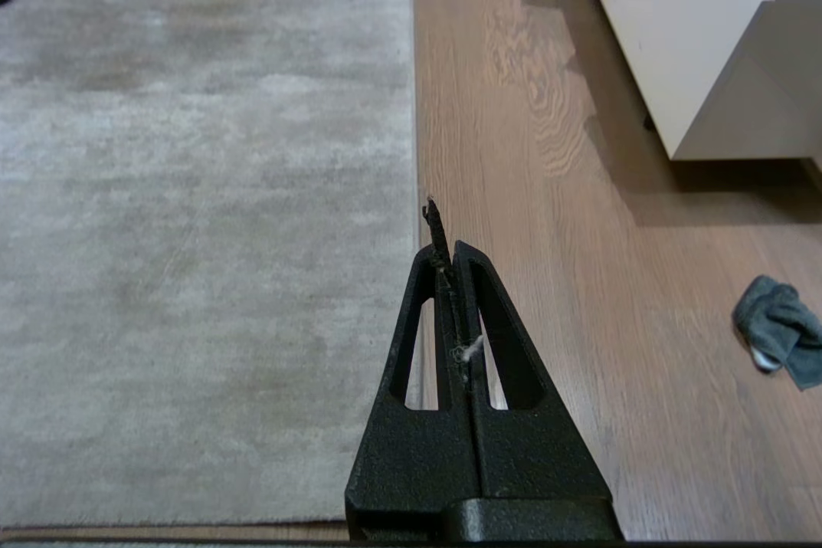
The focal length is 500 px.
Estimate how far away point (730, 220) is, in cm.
96.5
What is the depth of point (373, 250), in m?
0.93
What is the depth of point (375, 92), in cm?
118.3
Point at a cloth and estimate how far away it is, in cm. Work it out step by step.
Pixel: (784, 332)
Opposite edges: (753, 359), (813, 312)
Size in the image = √((813 − 753)² + (359 − 312)²) = 76 px
Actual size ≈ 11.6 cm
Depth = focal length × actual size ÷ size in the image = 500 × 11.6 ÷ 76 = 76.3 cm
